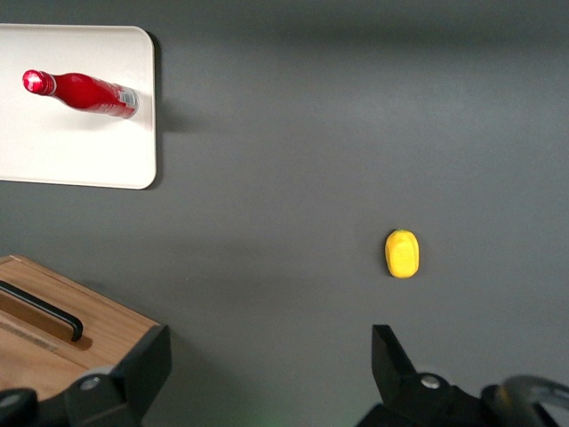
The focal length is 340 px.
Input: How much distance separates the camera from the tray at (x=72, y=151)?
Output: Approximately 61.1 centimetres.
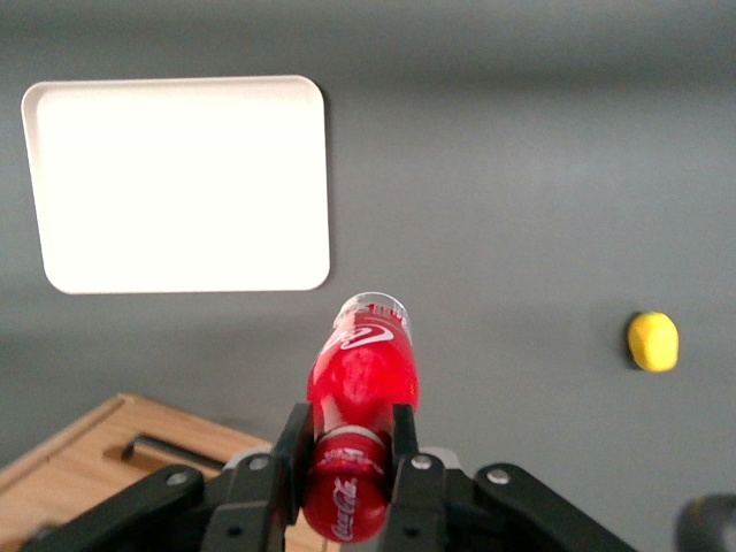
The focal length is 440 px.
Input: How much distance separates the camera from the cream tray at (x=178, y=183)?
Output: Approximately 56.9 centimetres.
